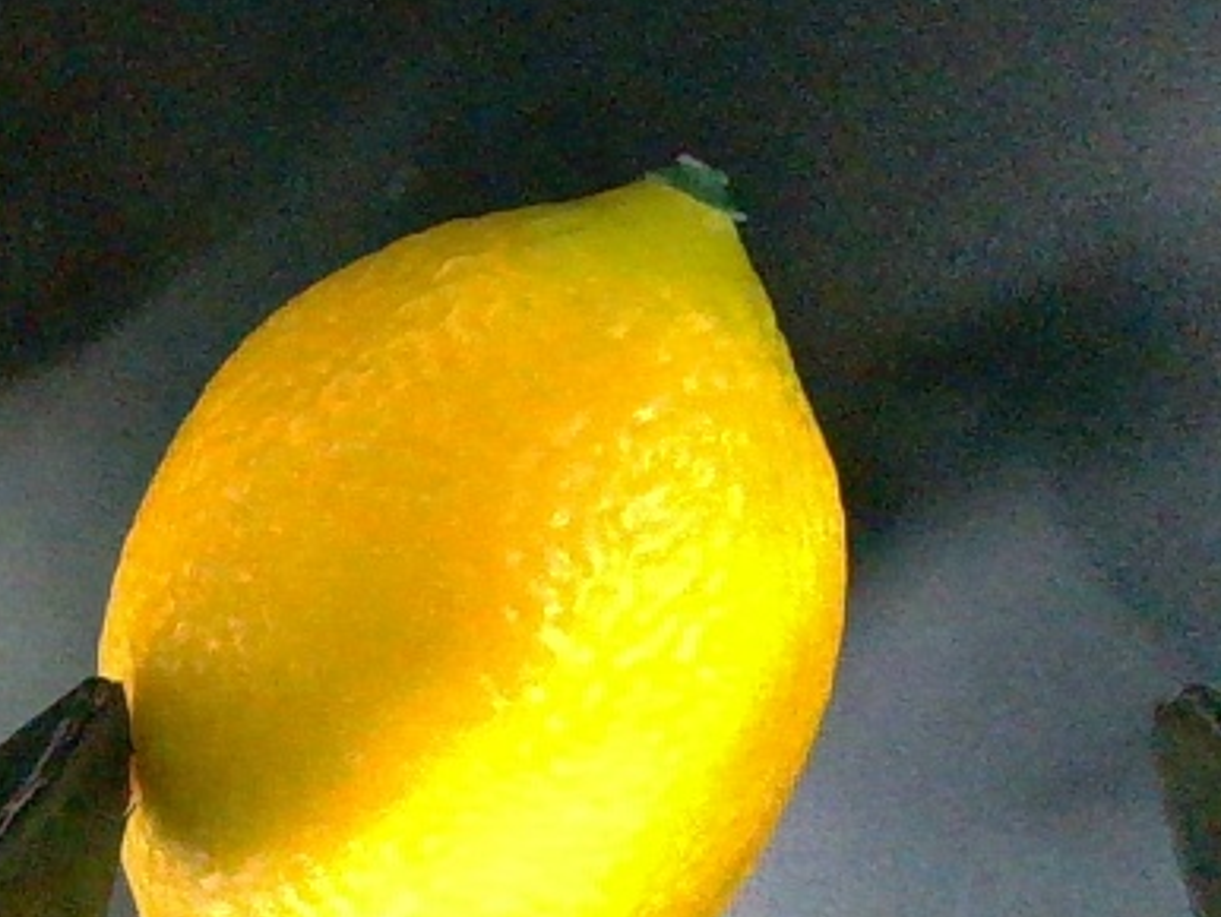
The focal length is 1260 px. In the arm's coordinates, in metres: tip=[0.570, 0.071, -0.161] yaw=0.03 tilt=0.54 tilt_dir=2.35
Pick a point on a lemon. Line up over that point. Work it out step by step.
Lemon: at (485, 624)
Going straight down, the gripper lands at: (631, 734)
Offset right in the picture ≈ -0.006 m
Offset up in the picture ≈ 0.012 m
Picture right, in the arm's axes = (cos(yaw), sin(yaw)) = (cos(0.03), sin(0.03)) = (1.000, 0.030)
Picture up, in the arm's axes = (-sin(yaw), cos(yaw)) = (-0.030, 1.000)
Move = offset right · picture right + offset up · picture up = -0.006 · (1.000, 0.030) + 0.012 · (-0.030, 1.000) = (-0.006, 0.012) m
New position = tip + move = (0.570, 0.071) + (-0.006, 0.012) = (0.564, 0.083) m
Distance to move = √((-0.006)² + 0.012²) = 0.013 m
Already lined up (within 0.02 m)? 0.013 < 0.02, so yes
